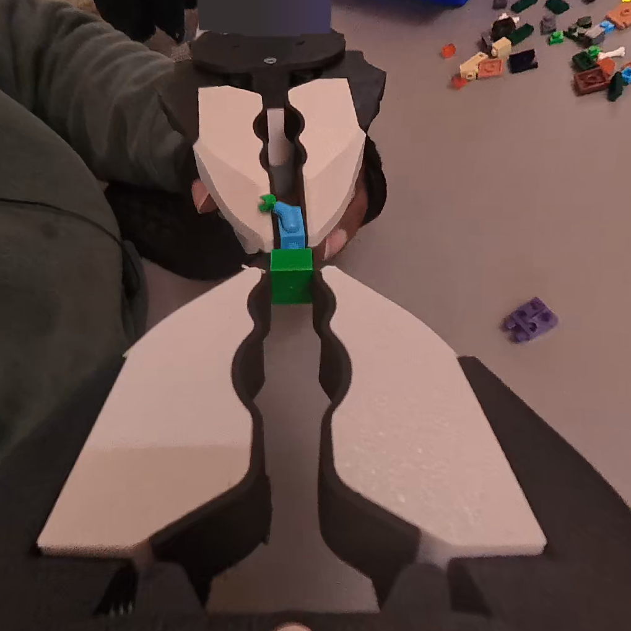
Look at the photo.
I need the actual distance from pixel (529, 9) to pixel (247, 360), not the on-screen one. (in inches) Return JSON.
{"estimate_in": 15.5}
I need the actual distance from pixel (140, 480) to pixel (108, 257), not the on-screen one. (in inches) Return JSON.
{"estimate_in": 11.6}
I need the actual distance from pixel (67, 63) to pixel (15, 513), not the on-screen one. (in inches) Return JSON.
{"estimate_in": 16.0}
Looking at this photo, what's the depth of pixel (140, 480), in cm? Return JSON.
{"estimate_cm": 7.1}
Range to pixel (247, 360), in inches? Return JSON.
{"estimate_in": 3.9}
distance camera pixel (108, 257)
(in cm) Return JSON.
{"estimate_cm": 33.4}
